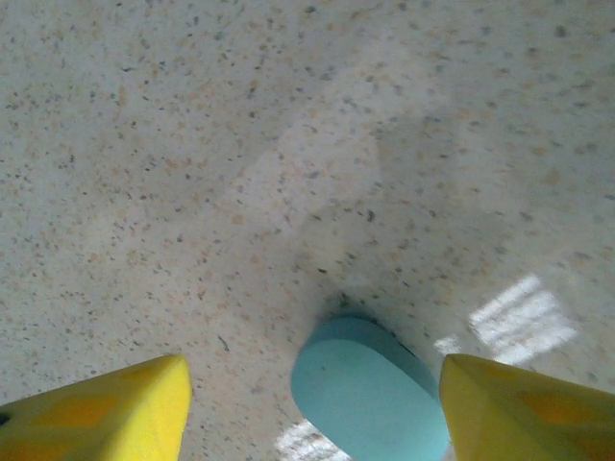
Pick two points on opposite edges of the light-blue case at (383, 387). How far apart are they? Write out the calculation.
Physical span ≈ 4.2 cm
Edges: (333, 442), (414, 355)
Span in the image = √((414 - 333)² + (442 - 355)²) = 119 px
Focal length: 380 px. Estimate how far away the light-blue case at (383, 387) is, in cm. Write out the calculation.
Distance from the camera = focal length · physical span / span in the image = 380 · 4.2 / 119 = 13.4 cm
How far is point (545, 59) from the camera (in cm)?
11.2
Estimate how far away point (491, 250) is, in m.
0.128
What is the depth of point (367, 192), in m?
0.135
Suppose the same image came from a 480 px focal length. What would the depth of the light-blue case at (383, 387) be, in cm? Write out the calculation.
Distance from the camera = focal length · physical span / span in the image = 480 · 4.2 / 119 = 16.9 cm
